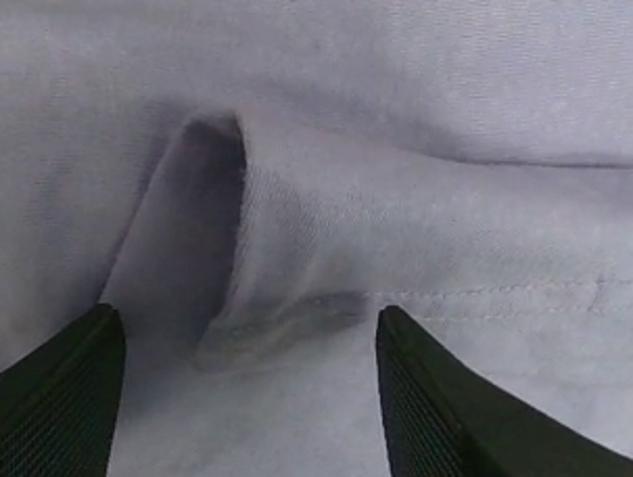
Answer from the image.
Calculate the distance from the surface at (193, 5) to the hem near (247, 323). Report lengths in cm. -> 6 cm
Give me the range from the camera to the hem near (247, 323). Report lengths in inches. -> 6 in
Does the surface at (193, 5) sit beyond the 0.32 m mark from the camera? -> no
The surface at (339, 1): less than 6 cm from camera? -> no
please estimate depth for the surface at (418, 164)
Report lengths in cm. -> 14 cm
